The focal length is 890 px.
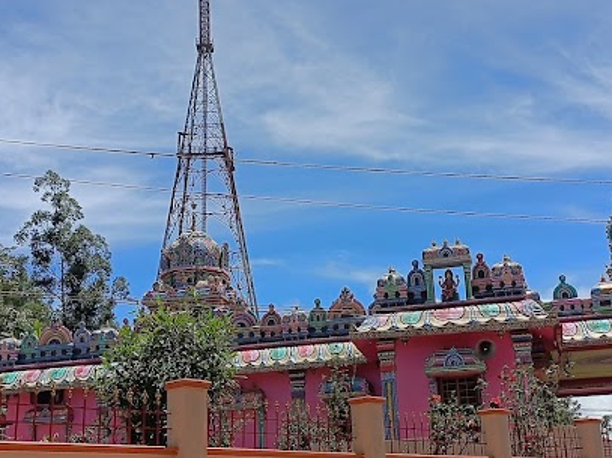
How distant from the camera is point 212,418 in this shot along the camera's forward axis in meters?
9.87

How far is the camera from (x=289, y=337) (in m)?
23.6

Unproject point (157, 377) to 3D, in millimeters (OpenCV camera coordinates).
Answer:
(-2467, 2470, 14700)

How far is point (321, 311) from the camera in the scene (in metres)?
23.6

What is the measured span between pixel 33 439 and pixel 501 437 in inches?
260

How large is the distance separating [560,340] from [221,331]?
30.6 feet

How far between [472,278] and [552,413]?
4048 millimetres

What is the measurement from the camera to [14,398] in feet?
82.1

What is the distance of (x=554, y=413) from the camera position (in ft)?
61.3

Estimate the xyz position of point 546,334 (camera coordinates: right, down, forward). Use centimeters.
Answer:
(575, 252, 2118)

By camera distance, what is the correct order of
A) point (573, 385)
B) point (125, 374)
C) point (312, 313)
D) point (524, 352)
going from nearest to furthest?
point (125, 374), point (524, 352), point (312, 313), point (573, 385)

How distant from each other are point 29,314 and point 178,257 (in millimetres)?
19356

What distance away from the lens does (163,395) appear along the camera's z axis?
1473 cm

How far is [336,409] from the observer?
18.3 meters

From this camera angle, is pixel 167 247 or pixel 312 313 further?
pixel 167 247

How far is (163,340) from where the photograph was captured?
588 inches

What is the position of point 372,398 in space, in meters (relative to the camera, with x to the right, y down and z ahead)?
(0.80, 2.05, 10.68)

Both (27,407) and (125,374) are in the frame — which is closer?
(125,374)

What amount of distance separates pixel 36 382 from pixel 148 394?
10677 millimetres

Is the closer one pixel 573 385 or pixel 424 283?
pixel 424 283

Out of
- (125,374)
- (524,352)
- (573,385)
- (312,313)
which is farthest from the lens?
(573,385)

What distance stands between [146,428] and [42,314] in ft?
133

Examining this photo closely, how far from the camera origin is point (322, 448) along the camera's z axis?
13819mm
